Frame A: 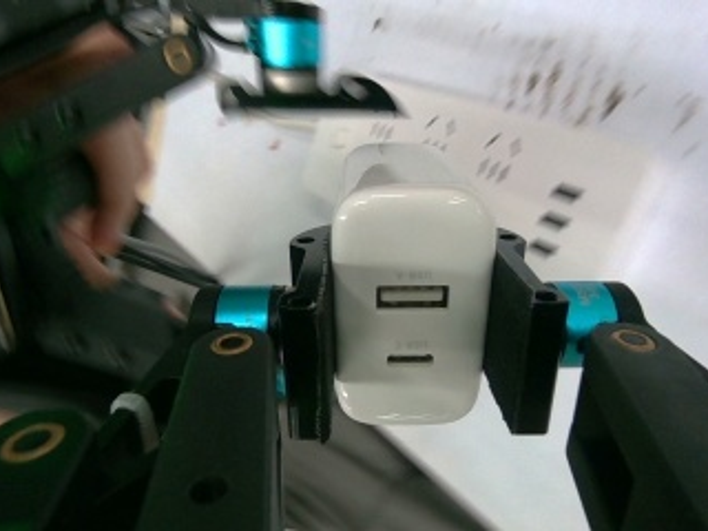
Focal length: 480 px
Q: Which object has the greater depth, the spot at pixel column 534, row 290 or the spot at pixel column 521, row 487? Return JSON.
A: {"answer": "spot at pixel column 521, row 487"}
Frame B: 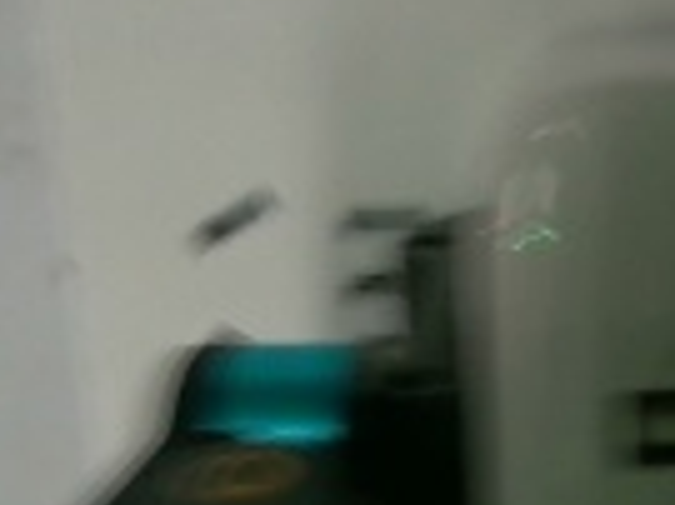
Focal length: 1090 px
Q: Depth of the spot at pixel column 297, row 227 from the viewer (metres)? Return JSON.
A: {"answer_m": 0.109}
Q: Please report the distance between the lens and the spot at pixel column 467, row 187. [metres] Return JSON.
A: {"answer_m": 0.104}
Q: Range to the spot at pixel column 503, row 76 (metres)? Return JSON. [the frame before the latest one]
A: {"answer_m": 0.276}
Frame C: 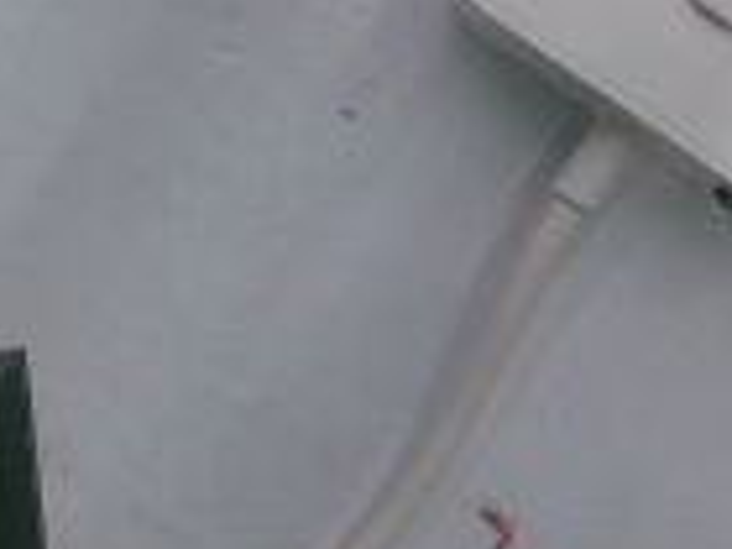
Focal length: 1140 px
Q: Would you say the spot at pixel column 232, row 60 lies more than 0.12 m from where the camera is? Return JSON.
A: {"answer": true}
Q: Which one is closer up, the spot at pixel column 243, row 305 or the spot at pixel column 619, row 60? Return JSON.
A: {"answer": "spot at pixel column 619, row 60"}
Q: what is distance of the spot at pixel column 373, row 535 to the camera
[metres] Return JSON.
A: {"answer_m": 0.241}
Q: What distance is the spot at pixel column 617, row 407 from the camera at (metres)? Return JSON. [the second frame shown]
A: {"answer_m": 0.075}
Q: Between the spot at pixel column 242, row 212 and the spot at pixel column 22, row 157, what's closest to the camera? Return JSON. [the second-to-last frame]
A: {"answer": "spot at pixel column 242, row 212"}
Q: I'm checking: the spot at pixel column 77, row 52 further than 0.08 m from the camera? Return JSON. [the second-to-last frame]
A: {"answer": true}
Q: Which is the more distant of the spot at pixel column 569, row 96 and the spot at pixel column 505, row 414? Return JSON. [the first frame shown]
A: {"answer": "spot at pixel column 569, row 96"}
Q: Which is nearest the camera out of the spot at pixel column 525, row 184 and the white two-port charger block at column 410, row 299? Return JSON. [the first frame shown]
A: {"answer": "white two-port charger block at column 410, row 299"}
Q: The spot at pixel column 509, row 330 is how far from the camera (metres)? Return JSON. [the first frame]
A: {"answer_m": 0.090}
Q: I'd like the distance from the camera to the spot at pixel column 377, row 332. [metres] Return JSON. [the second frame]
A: {"answer_m": 0.103}
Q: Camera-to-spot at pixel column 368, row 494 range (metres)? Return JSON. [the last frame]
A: {"answer_m": 0.242}
